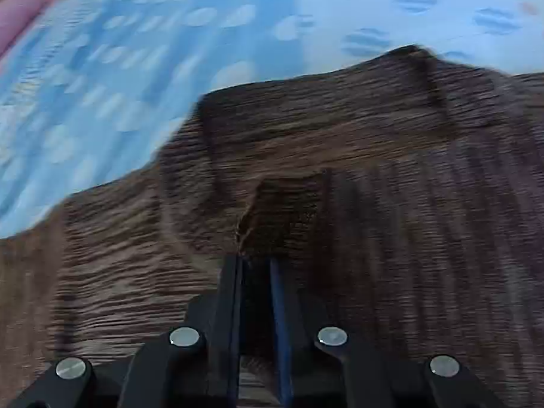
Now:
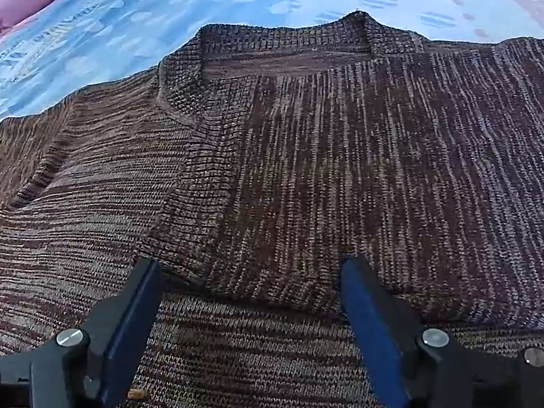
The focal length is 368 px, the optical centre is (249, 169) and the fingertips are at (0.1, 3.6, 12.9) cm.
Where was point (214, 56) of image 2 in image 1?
[224, 137]
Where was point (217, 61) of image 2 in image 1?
[230, 146]
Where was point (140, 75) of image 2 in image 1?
[133, 179]
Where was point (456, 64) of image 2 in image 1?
out of view
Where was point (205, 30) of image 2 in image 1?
[203, 102]
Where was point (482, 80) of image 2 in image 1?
out of view
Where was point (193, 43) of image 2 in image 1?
[190, 123]
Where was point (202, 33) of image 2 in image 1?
[200, 107]
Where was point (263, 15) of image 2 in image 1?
[269, 48]
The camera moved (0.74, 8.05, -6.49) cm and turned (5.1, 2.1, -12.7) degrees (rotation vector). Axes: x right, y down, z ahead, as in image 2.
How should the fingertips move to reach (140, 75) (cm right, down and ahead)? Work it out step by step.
Same point in image 1: (133, 179)
Lens distortion: small
Corrected for the turn = (133, 179) rotated by (-5.1, -2.1, 12.7) degrees = (115, 184)
Parallax in y = 184 − 75 = 109 px
Pixels from centre = 184 − 169 = 15 px
Depth = (focal length × move down − pixels from centre × move ahead) / parallax = (368 × 8.05 − 15 × (-6.49)) / 109 = (2962.4 − (-97.35)) / 109 = 3059.75 / 109 = 28.1 cm
Right of the camera ≈ -8.8 cm
Down from the camera ≈ -7.6 cm
Offset = (right, down, depth) − fingertips = (-8.8, -7.6, 28.1) − (0.1, 3.6, 12.9) = (-8.9, -11.2, 15.2) cm
Would closing now pinch that exact spot? no
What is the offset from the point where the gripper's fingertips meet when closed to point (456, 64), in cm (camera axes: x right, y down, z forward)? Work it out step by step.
Same point in image 1: out of view, so can't triangulate
Depth ≈ 17.1 cm
Right of the camera ≈ 11.2 cm
Down from the camera ≈ -5.7 cm
Offset = (right, down, depth) − fingertips = (11.2, -5.7, 17.1) − (0.1, 3.6, 12.9) = (11.1, -9.3, 4.2) cm
Would closing now pinch that exact spot? no
